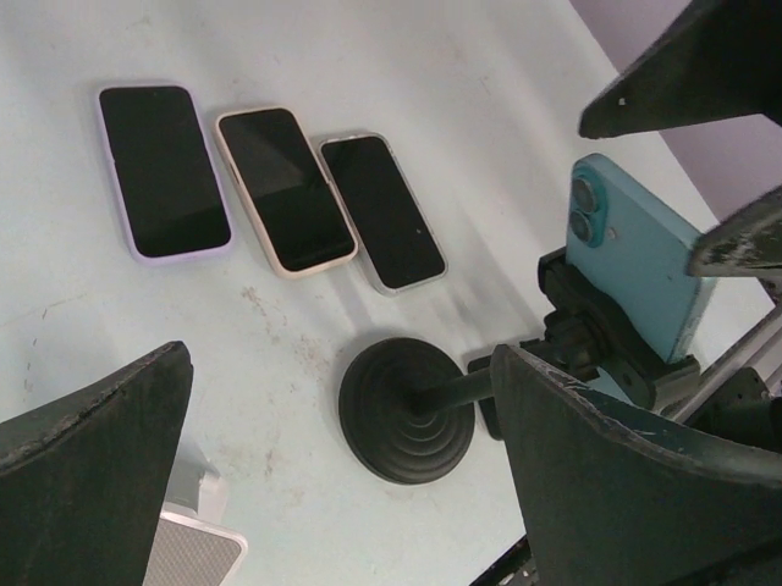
To give the dark phone located at 403,253 more sideways clearance from the lilac-cased phone located at 152,261, which way should the dark phone located at 403,253 be slid in the image, left or right?

Right.

Is it accurate to tell a viewer of this photo that the lilac-cased phone located at 152,261 sits on the right side of the dark phone located at 403,253?

No.

